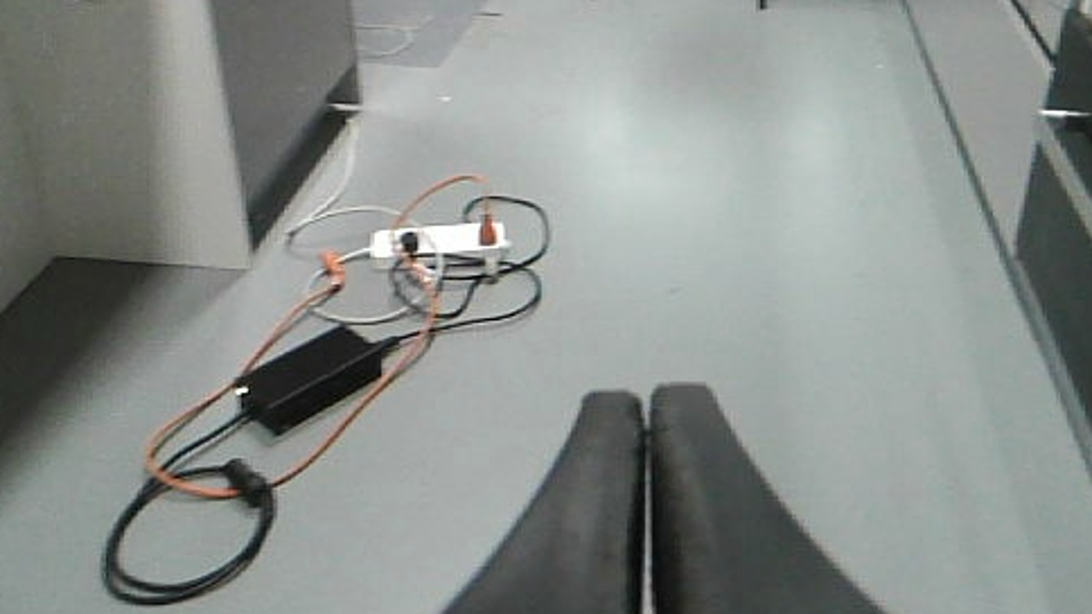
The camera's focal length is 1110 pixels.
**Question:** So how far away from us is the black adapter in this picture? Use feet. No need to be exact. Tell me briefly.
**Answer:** The camera sees the black adapter at a depth of 5 ft.

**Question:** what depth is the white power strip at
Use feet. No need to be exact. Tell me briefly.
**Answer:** The white power strip has a depth from the camera of 6 ft.

